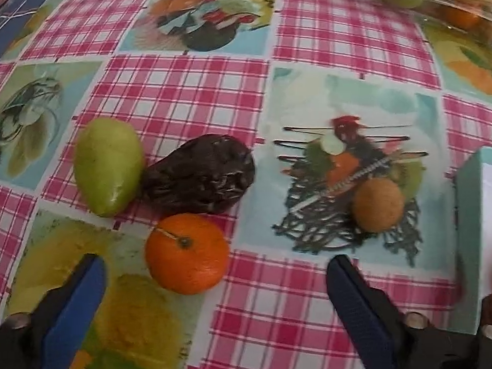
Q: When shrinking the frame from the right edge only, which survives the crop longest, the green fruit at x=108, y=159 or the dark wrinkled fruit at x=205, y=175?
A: The green fruit
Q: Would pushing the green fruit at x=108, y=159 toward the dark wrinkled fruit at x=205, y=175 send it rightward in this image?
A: Yes
